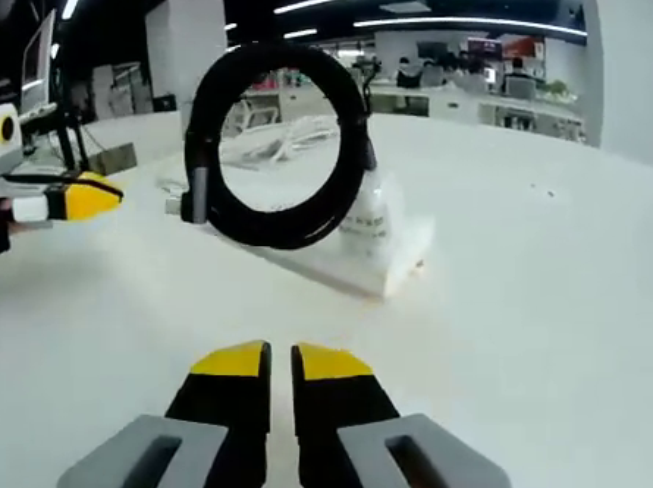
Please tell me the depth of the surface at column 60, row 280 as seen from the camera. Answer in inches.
The camera is 8.5 inches from the surface at column 60, row 280.
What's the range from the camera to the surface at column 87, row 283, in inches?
Maybe 8.5 inches.
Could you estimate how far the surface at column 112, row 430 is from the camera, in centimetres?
Roughly 10.9 centimetres.
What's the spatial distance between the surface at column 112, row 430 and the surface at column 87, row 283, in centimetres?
Somewhere around 16.2 centimetres.
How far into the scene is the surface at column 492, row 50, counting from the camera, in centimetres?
The surface at column 492, row 50 sits about 321.3 centimetres away.
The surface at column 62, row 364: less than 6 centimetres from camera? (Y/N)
N
